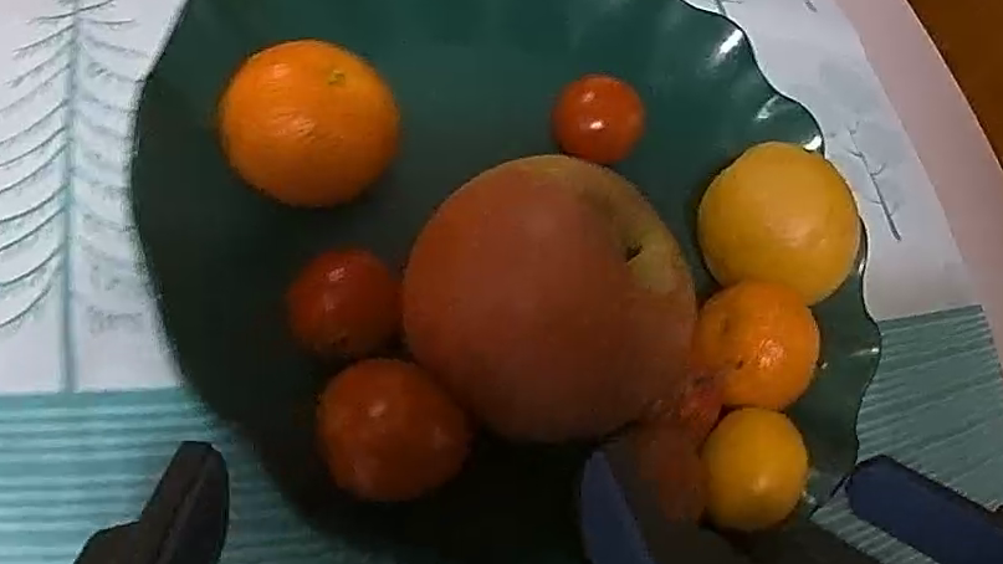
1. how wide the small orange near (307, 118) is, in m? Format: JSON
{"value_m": 0.044}
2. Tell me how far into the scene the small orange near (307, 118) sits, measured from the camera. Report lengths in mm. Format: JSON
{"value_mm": 181}
